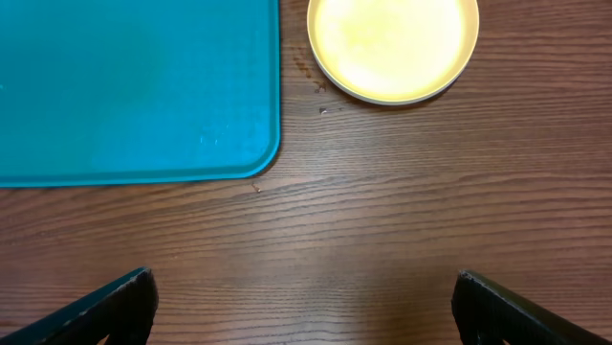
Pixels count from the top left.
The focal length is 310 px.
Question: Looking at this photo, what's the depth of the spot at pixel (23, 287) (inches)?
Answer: 14.5 in

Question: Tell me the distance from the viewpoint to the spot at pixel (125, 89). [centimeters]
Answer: 38.4 cm

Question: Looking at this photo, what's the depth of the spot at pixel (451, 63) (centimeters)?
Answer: 33.5 cm

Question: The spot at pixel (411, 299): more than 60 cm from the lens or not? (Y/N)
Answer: N

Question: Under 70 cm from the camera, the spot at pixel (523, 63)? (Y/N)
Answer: Y

